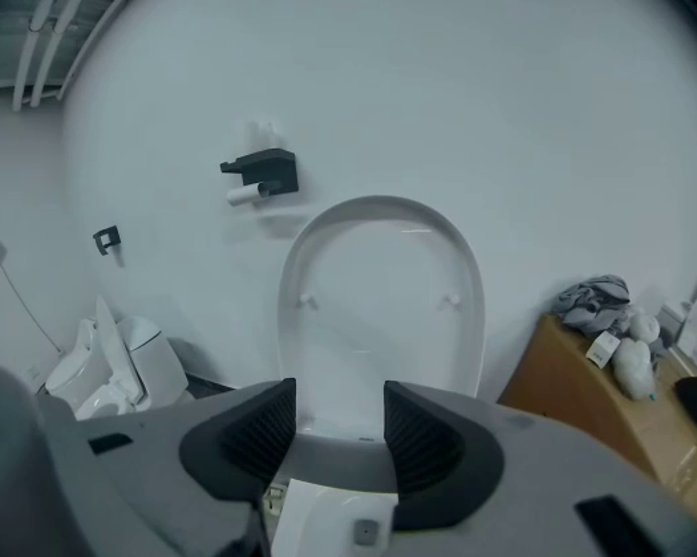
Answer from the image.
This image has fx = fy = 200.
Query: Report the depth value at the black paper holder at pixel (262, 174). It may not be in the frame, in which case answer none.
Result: Approximately 19.5 inches.
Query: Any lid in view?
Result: yes
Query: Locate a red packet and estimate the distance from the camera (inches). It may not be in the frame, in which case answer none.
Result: none
